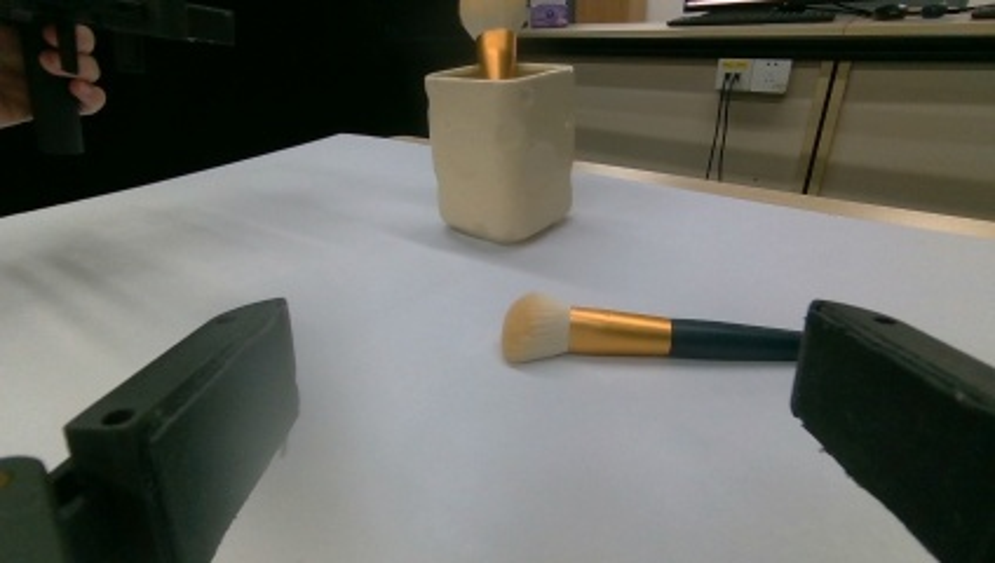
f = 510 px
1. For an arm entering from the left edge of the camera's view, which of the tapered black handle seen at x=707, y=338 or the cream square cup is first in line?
the cream square cup
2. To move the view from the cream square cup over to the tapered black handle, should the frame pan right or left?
right
